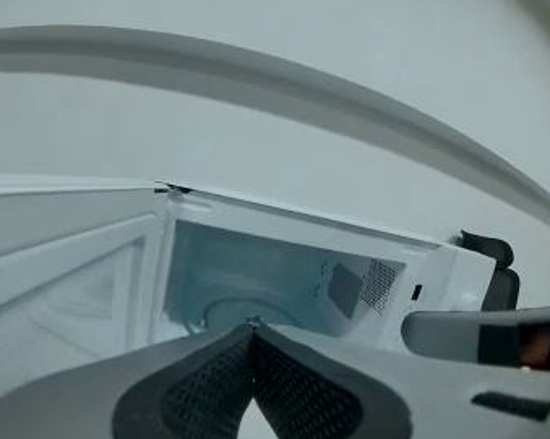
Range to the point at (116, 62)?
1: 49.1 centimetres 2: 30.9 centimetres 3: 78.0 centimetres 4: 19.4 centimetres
3: 78.0 centimetres

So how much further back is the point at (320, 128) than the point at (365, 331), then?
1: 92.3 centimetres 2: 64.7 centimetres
2: 64.7 centimetres

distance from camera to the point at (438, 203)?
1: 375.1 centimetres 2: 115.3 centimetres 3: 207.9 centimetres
2: 115.3 centimetres

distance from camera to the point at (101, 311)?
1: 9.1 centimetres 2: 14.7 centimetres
2: 14.7 centimetres

